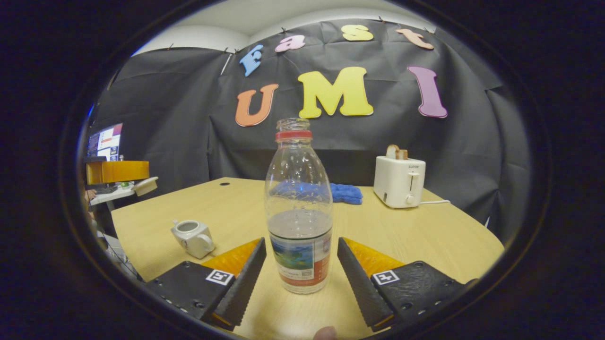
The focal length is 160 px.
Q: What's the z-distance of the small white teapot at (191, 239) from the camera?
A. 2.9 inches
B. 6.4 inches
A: B
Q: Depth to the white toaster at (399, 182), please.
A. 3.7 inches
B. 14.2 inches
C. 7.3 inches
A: B
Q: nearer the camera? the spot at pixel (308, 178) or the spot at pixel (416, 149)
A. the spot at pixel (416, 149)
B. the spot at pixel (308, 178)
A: B
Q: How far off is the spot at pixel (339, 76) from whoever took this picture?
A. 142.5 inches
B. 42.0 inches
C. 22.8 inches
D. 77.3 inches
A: C
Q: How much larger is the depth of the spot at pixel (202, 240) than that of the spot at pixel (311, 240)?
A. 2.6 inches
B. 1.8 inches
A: A
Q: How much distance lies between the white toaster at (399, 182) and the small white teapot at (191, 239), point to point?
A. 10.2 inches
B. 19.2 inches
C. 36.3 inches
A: B
